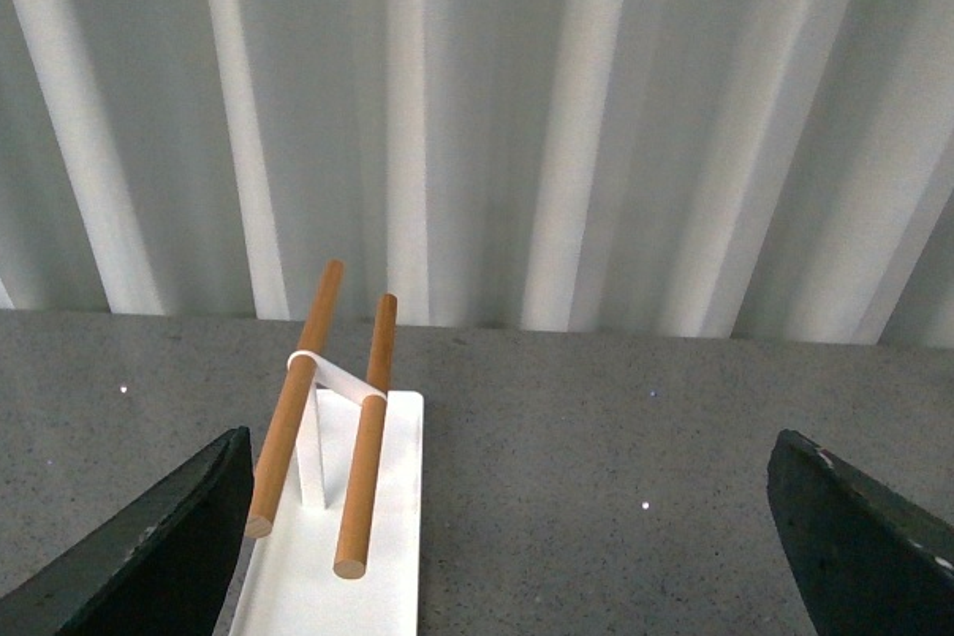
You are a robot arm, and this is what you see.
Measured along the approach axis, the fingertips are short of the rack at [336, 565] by 0.12m.
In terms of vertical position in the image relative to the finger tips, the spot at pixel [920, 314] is further up.
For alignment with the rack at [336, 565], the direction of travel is left.
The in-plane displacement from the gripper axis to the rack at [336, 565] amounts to 0.06m to the left and 0.17m down.
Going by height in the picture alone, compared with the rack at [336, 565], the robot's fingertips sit higher.
